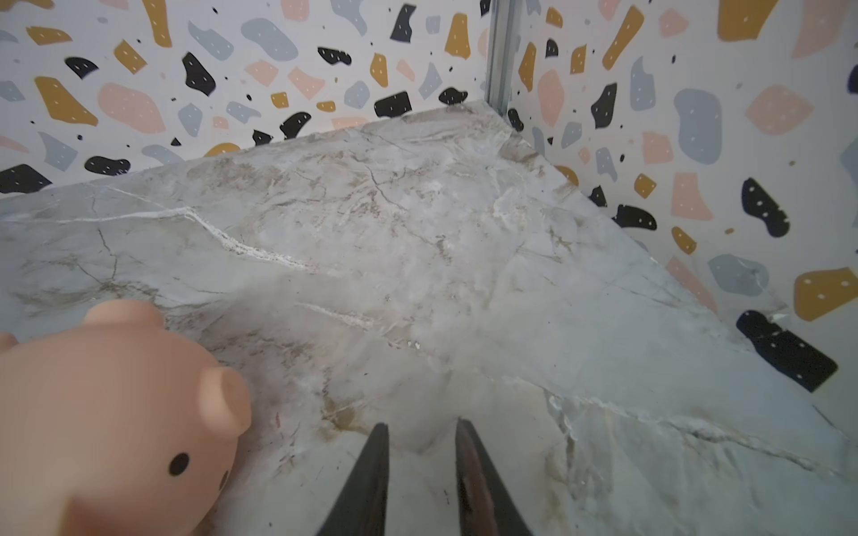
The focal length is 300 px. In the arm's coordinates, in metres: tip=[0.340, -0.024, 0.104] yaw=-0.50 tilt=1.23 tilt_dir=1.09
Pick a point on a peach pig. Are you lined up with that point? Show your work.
Peach pig: at (107, 417)
Spot straight below the gripper: (433, 494)
Offset right in the picture ~ -0.112 m
Offset up in the picture ~ 0.007 m
Picture right, in the arm's axes = (cos(yaw), sin(yaw)) = (cos(-0.50), sin(-0.50)) = (0.878, -0.479)
Picture up, in the arm's axes = (-sin(yaw), cos(yaw)) = (0.479, 0.878)
Move = offset right * picture right + offset up * picture up = -0.112 * (0.878, -0.479) + 0.007 * (0.479, 0.878) = (-0.095, 0.060) m
Goal = tip + move = (0.340, -0.024) + (-0.095, 0.060) = (0.245, 0.036) m
Distance to move = sqrt((-0.095)**2 + 0.060**2) = 0.112 m
Lined up (within 0.02 m)? 0.112 >= 0.02, so no
